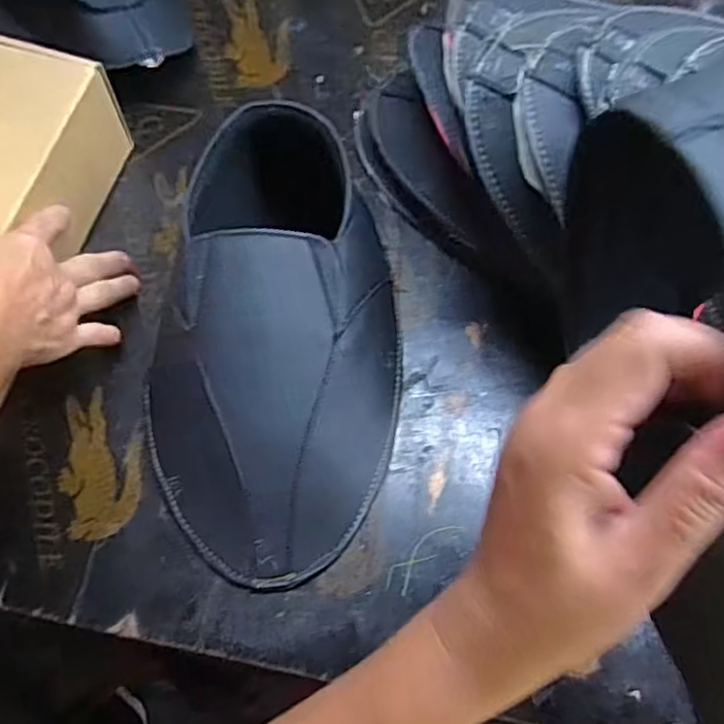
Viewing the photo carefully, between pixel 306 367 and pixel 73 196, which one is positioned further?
pixel 73 196

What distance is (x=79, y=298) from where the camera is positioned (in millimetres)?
449

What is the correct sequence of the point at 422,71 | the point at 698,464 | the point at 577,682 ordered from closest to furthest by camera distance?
the point at 698,464
the point at 577,682
the point at 422,71

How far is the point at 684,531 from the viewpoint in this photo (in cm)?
18.0

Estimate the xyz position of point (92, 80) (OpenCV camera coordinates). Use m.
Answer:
(-0.188, -0.186, 0.512)

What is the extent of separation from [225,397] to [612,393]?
0.911 ft

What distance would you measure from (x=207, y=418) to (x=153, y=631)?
139 mm

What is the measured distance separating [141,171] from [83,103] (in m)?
0.07

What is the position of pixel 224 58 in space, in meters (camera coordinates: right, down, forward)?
(-0.116, -0.243, 0.619)

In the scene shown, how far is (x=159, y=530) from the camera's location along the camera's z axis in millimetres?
416

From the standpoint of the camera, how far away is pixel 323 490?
0.41 m

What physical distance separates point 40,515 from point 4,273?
0.496 feet

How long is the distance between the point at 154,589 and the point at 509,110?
35.8cm

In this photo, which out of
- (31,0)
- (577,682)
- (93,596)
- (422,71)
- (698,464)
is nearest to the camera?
(698,464)

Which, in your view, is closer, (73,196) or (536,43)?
(536,43)

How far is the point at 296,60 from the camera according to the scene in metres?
0.62

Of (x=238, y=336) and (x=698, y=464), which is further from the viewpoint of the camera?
(x=238, y=336)

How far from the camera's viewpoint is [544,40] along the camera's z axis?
40.2cm

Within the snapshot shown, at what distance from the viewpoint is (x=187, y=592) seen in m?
0.40

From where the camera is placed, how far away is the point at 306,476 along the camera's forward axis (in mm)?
414

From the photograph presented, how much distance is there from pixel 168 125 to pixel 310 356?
0.898 ft

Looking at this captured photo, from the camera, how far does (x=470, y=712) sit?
0.676 ft

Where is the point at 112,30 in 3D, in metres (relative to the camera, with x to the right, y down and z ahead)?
(-0.190, -0.241, 0.569)
